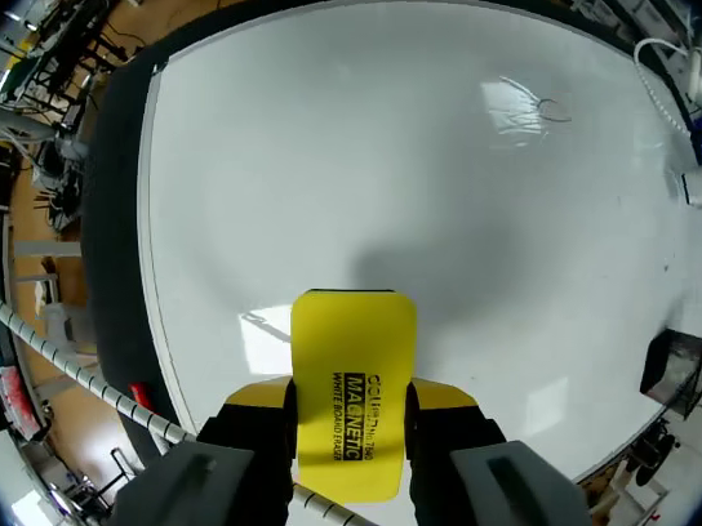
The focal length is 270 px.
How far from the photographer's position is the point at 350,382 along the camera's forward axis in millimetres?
93

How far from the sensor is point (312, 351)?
94 mm

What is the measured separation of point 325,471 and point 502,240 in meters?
0.18

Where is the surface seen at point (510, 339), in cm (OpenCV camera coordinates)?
(11.9, 5.7, 17.2)

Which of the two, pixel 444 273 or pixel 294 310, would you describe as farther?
pixel 444 273

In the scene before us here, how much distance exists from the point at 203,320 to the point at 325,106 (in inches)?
7.36

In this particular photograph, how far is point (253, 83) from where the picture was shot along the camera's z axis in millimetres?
182

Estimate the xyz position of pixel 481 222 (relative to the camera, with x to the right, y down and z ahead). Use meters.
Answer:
(0.091, -0.028, 0.173)

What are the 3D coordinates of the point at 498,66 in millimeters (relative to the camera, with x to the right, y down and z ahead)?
(132, -176, 169)

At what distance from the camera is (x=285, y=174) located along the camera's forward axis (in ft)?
0.59

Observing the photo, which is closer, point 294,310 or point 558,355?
point 294,310

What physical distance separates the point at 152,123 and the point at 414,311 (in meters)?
0.28

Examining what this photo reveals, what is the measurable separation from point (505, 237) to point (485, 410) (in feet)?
0.44

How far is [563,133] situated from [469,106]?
3.84 inches

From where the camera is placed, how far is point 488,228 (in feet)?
0.57

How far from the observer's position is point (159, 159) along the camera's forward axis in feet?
0.61

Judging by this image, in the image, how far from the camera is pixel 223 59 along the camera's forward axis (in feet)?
0.60

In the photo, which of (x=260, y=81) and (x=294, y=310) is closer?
(x=294, y=310)

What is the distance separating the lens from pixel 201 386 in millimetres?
185

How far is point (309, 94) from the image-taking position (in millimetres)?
179

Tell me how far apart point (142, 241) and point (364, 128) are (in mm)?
209
